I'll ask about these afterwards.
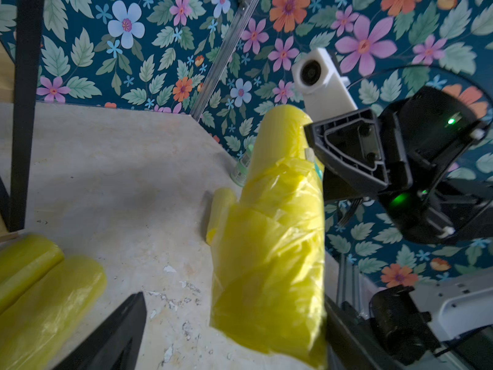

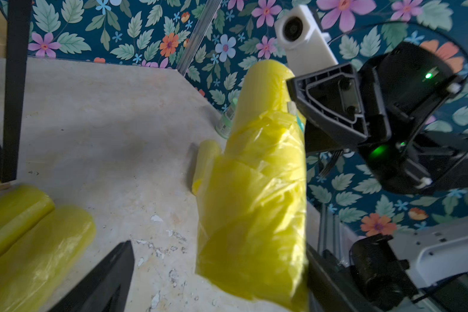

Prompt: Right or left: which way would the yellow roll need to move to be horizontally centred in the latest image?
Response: Right

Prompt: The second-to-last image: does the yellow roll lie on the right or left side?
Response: Left

